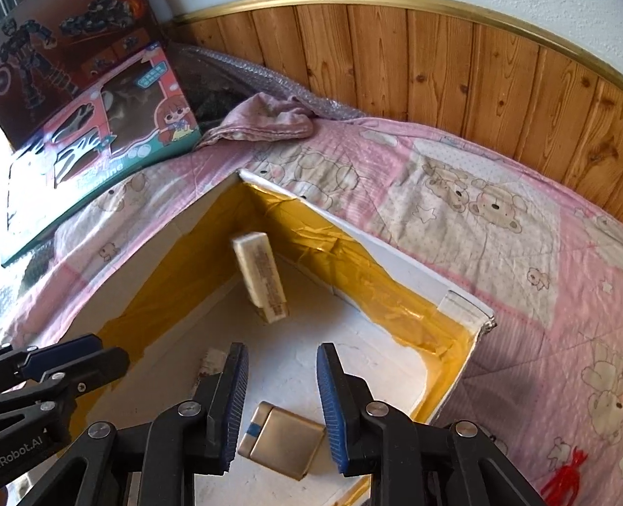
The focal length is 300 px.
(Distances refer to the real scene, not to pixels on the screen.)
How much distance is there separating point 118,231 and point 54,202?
177 mm

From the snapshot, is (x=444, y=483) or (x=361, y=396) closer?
(x=444, y=483)

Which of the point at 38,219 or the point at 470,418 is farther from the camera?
the point at 38,219

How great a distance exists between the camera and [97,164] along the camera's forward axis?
40.3cm

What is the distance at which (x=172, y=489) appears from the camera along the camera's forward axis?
0.043m

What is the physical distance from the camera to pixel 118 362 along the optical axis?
132 mm

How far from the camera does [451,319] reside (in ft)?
0.576

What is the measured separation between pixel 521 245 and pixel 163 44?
0.707 m

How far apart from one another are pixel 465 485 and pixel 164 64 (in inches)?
25.27

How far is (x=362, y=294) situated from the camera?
24.9 cm

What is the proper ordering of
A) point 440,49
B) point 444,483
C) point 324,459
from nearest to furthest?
point 444,483, point 324,459, point 440,49

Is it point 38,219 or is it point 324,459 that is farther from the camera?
point 38,219

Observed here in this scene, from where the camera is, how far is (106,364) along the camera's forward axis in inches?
4.87

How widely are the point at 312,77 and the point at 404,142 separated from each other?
199mm

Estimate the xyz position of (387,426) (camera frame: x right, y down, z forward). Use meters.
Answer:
(0.022, 0.046, 0.070)

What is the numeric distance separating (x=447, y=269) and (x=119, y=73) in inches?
26.27

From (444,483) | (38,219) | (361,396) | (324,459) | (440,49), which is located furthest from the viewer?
(38,219)

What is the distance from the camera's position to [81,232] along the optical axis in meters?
0.373

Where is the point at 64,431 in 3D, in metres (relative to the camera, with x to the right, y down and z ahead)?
(-0.087, 0.063, 0.066)

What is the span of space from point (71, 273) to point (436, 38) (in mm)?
621

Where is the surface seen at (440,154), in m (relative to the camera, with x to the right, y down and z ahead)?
(0.195, -0.149, 0.407)

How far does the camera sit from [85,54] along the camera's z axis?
40.0 cm

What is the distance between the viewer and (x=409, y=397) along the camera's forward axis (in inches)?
9.03
